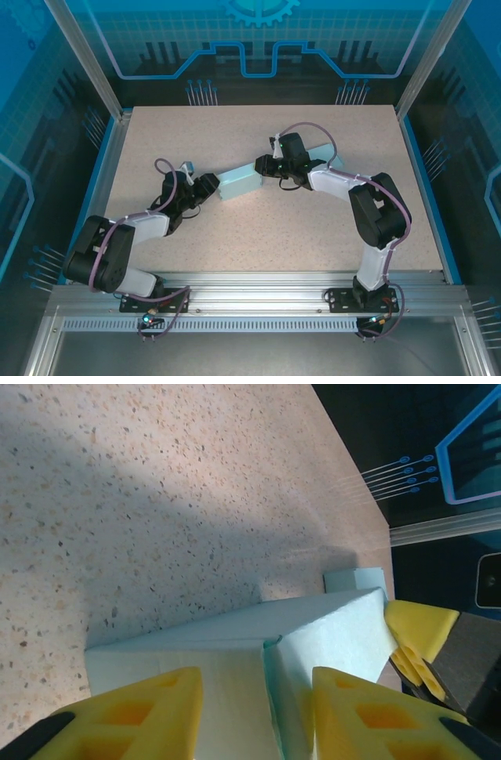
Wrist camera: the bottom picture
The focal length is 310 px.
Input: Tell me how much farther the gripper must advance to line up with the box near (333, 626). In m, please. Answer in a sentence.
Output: The forward offset of the box near (333, 626) from the gripper's fingertips along the gripper's axis is 0.033m.
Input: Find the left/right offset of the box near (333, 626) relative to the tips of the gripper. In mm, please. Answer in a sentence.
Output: Relative to the jaws, the side-to-side position of the box near (333, 626) is 32mm right.
